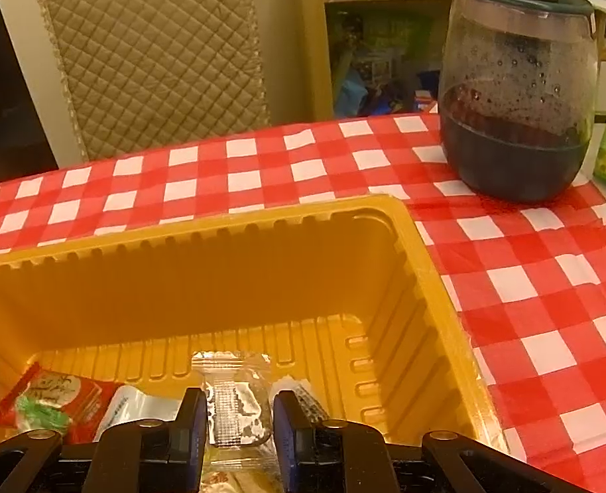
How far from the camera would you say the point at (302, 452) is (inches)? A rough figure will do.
Around 4 inches

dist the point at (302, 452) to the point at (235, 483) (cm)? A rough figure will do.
Around 13 centimetres

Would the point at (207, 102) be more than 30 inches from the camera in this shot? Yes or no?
Yes

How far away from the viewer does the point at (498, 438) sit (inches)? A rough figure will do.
Around 6 inches

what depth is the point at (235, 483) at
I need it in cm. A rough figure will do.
Around 21 centimetres

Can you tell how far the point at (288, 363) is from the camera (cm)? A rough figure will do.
Around 27 centimetres

